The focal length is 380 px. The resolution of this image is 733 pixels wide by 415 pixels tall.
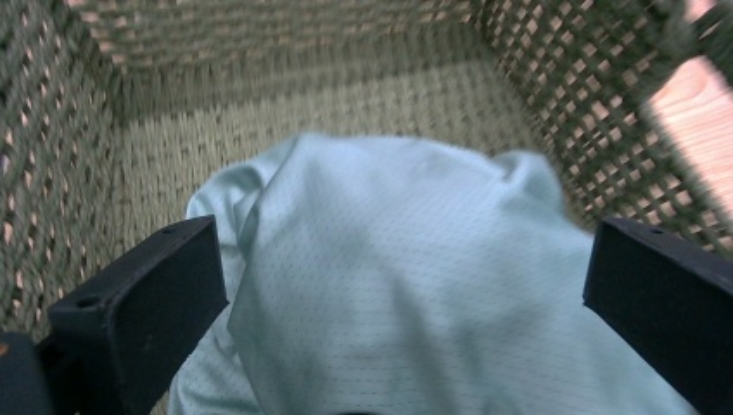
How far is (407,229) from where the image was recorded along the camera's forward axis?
11.5 centimetres

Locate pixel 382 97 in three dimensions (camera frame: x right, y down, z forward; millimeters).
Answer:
(11, -73, 247)

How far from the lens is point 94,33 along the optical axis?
212mm

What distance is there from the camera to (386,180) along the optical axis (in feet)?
0.44

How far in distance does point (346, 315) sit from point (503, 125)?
0.18m

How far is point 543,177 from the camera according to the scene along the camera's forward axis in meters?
0.17

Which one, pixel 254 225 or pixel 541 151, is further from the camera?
pixel 541 151

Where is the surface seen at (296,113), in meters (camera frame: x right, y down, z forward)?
(-0.045, -0.060, 0.239)

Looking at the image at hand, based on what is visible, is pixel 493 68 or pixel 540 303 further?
pixel 493 68

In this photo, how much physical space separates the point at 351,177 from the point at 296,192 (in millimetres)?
20

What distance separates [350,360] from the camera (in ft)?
0.34

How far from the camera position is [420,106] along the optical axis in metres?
0.24

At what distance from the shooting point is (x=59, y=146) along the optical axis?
0.17 meters

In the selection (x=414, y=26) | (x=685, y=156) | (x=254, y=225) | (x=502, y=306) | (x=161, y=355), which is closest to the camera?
(x=161, y=355)

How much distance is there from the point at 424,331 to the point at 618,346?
6.0 centimetres

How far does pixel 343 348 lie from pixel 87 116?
0.19m

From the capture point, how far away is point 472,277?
4.34 inches
